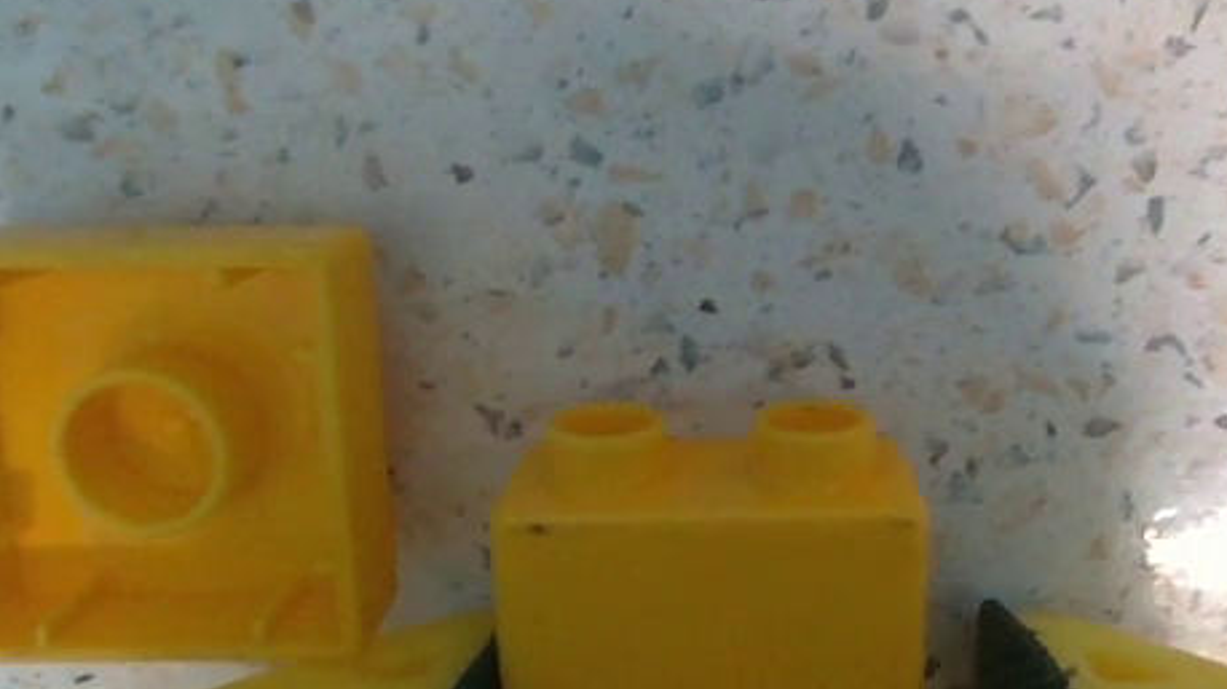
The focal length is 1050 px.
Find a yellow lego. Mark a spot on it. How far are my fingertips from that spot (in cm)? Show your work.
Where the fingertips would meet: at (761, 663), depth ~ 9.3 cm
Yellow lego: at (713, 596), depth ~ 7.4 cm
Forward = object depth - fingertip depth = 7.4 - 9.3 = -1.9 cm
Right of the fingertips ~ -0.4 cm
Down from the fingertips ~ -1.2 cm
Total distance = sqrt(forward**2 + right**2 + down**2) = sqrt((-1.9)**2 + (-0.4)**2 + (-1.2)**2) = 2.3 cm
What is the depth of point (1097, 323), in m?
0.09
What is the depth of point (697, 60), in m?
0.08
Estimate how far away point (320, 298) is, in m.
0.07
